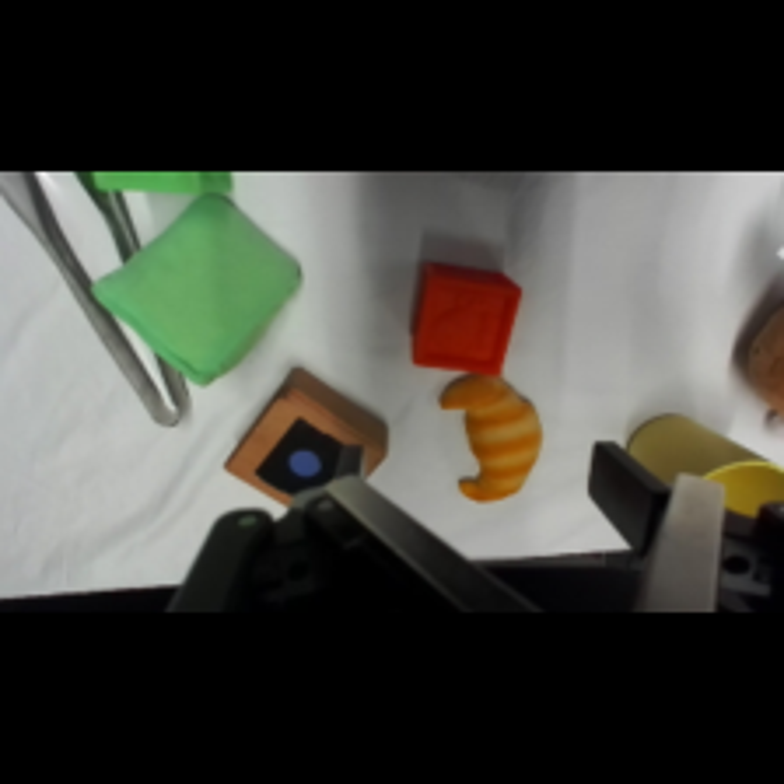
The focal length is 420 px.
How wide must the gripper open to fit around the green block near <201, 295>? Approx. 9.8 centimetres
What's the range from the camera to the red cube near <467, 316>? Approx. 25.7 centimetres
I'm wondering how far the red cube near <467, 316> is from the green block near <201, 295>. Approx. 16.0 centimetres
